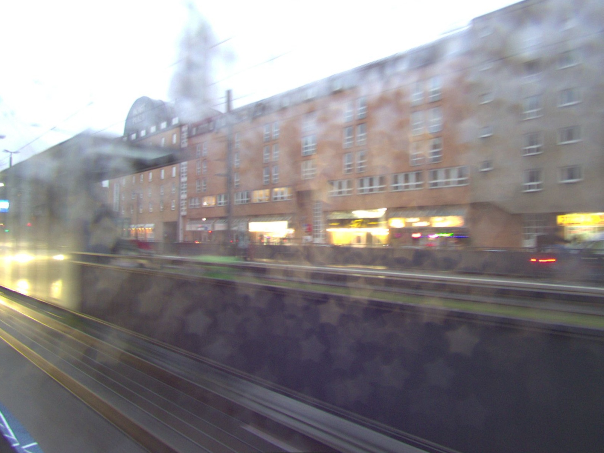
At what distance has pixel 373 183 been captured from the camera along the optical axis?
42.8 meters

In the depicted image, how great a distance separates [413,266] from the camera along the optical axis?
14078mm

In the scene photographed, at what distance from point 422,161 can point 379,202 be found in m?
5.58

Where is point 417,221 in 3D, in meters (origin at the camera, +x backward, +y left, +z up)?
(-34.64, -10.61, 0.40)

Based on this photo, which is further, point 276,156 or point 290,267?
point 276,156

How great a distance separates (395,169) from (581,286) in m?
28.3

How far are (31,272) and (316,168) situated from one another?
37460 mm

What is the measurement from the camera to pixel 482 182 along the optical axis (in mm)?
30727

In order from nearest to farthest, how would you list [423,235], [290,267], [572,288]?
[572,288] < [290,267] < [423,235]

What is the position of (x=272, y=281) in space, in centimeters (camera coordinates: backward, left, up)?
(-1361, 107, -191)

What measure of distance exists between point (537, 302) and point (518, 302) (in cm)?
134

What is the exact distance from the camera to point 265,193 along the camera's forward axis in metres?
49.1

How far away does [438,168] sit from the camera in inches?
1334

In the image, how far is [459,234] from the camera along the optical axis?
110 feet

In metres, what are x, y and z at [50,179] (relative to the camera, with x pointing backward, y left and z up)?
(-6.77, 4.55, 0.82)

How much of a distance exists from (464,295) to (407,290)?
1.62 metres

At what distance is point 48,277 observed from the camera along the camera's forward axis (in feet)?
21.5

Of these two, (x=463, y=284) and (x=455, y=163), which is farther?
(x=455, y=163)

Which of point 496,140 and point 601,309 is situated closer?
point 601,309

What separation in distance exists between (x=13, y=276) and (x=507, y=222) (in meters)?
32.3

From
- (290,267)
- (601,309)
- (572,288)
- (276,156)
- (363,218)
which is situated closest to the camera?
(601,309)

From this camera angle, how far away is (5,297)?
7.57 metres

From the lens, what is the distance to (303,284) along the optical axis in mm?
12586
